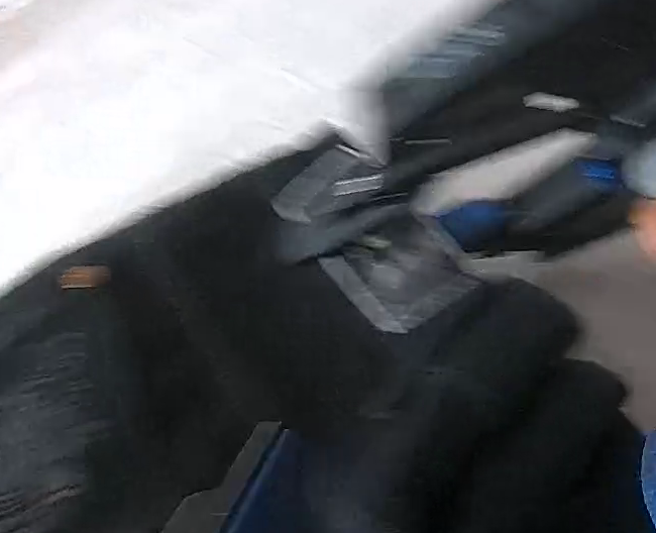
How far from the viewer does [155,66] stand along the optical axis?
0.628 metres

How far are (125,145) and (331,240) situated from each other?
1.101 feet

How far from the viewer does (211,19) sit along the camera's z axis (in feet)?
2.301

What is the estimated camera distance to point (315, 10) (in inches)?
25.09

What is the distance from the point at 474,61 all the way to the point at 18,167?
20.29 inches

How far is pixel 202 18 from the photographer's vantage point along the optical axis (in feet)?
2.367

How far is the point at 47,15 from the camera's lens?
1049 millimetres

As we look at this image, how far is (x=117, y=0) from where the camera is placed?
94.2 centimetres

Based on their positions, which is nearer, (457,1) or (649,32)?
(649,32)

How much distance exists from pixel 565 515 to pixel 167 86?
52.1 centimetres

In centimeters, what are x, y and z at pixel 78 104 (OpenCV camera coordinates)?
(-27.0, -16.6, 60.9)

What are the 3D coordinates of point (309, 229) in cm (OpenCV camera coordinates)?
(-0.7, -1.3, 22.2)

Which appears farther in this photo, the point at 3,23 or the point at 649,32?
the point at 3,23

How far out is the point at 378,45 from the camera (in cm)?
52.0

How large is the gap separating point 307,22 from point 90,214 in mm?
313

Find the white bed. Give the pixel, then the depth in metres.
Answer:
(106, 99), 0.593 metres

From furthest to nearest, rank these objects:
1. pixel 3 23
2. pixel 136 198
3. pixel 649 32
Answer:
pixel 3 23, pixel 136 198, pixel 649 32

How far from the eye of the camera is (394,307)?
220 millimetres
